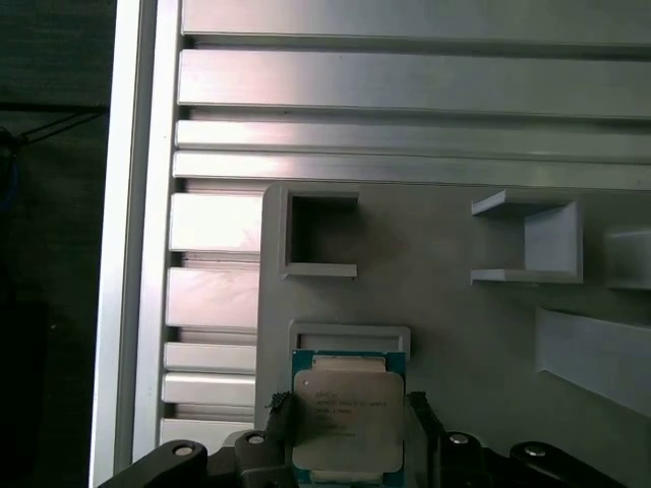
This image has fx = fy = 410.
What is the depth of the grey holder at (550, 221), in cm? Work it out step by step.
Physical size ≈ 3.8 cm
Edge pixels: (526, 281), (528, 192)
Apparent size = √((528 - 526)² + (281 - 192)²) = 89 px
Distance from the camera = focal length · physical size / apparent size = 410 · 3.8 / 89 = 17.5 cm
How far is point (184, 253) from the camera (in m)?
0.218
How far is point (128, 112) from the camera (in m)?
0.219
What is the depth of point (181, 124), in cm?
21.9
